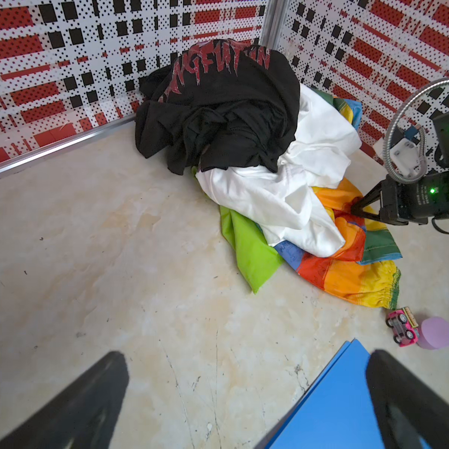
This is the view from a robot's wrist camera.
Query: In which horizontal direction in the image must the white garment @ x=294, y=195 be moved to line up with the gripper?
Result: left
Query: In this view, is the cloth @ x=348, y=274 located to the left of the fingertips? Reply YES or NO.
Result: NO
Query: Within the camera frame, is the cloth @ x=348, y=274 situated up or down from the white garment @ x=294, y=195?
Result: down
